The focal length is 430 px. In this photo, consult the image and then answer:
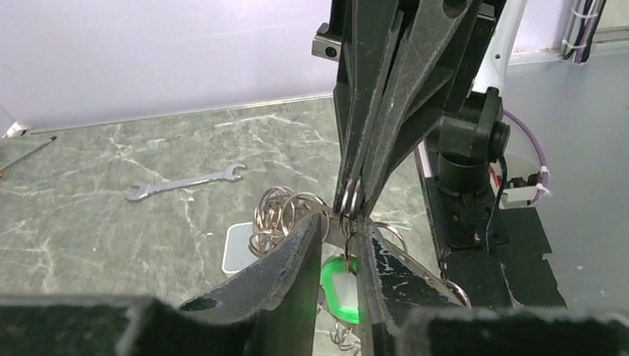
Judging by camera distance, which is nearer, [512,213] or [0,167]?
[512,213]

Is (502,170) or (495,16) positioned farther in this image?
(502,170)

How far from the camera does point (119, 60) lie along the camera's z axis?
75.3 centimetres

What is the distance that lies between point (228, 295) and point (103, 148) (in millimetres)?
734

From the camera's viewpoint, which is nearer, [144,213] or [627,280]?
[627,280]

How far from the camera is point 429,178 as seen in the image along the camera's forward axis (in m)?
0.556

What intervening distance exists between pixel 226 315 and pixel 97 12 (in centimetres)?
75.1

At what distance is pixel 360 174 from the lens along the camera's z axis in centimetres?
14.9

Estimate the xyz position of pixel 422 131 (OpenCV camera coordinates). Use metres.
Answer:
(0.048, -0.021, 0.185)

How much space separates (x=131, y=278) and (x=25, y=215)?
23.0 centimetres

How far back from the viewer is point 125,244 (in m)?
0.585

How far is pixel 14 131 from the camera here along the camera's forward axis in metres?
0.833

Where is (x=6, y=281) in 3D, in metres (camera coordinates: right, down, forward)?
(-0.385, 0.131, 0.580)

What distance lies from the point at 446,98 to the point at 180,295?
0.429 meters

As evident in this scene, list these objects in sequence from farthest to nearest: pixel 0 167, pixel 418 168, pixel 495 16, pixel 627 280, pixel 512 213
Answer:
pixel 0 167, pixel 418 168, pixel 512 213, pixel 627 280, pixel 495 16

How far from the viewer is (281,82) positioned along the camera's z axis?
781mm

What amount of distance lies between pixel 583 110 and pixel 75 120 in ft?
2.884

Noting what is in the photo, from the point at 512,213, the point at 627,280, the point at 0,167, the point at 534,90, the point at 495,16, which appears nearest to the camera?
the point at 495,16

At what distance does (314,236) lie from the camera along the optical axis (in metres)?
0.125

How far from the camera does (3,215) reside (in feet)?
2.179

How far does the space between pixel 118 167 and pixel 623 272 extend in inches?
27.46

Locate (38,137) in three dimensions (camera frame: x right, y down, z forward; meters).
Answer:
(-0.472, -0.071, 0.785)

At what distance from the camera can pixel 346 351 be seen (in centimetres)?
43.7
